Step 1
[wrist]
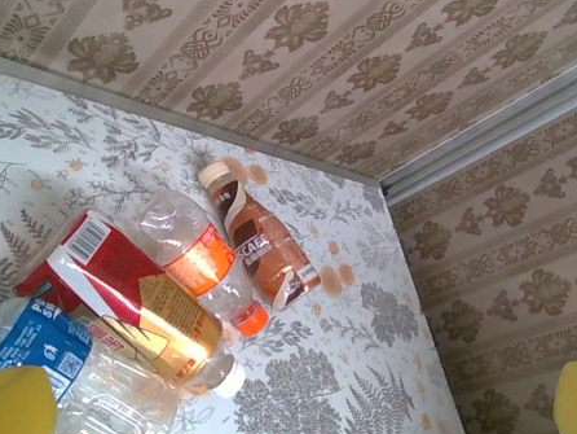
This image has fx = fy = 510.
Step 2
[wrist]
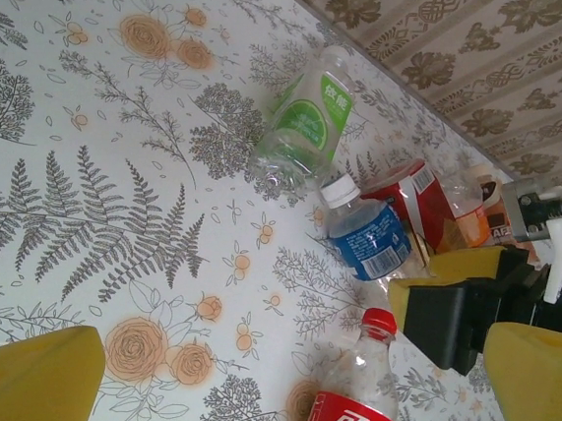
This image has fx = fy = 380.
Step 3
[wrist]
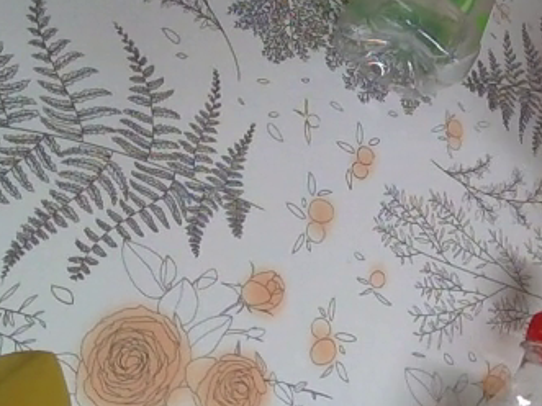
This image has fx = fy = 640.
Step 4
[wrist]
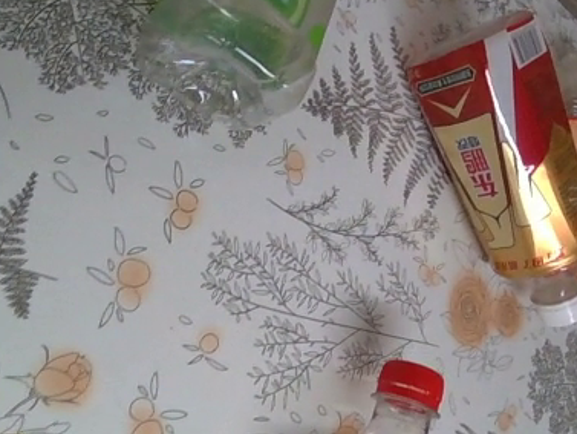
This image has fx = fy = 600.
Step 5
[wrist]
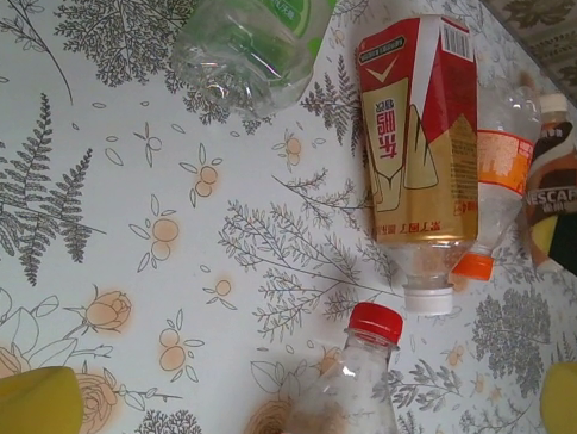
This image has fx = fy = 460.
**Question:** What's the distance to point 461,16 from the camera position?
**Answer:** ~41.3 centimetres

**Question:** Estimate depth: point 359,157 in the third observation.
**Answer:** ~30.4 centimetres

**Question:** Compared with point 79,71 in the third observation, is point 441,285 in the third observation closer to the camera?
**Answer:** no

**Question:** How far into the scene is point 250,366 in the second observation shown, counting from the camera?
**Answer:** ~29.4 centimetres

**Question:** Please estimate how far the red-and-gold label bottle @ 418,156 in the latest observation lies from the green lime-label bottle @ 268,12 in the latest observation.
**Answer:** ~12.3 centimetres

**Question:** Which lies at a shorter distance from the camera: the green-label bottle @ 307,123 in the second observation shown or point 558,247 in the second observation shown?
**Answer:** point 558,247 in the second observation shown

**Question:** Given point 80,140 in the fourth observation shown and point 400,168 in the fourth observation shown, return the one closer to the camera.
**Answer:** point 80,140 in the fourth observation shown

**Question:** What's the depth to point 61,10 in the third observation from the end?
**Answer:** ~25.3 centimetres

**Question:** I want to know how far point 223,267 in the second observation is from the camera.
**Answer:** ~30.1 centimetres

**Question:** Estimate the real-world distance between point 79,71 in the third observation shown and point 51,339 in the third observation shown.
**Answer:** ~9.9 centimetres

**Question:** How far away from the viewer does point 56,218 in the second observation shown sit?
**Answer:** ~24.3 centimetres

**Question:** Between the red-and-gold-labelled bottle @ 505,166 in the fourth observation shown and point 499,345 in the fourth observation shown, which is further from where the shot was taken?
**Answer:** point 499,345 in the fourth observation shown

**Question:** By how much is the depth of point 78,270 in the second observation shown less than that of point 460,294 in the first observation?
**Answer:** 57.2 centimetres

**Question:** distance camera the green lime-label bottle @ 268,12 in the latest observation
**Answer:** ~20.2 centimetres

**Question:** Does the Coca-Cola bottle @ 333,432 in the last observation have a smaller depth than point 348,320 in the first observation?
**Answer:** yes

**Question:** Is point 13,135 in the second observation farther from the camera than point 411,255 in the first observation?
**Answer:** no

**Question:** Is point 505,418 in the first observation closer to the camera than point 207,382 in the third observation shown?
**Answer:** no

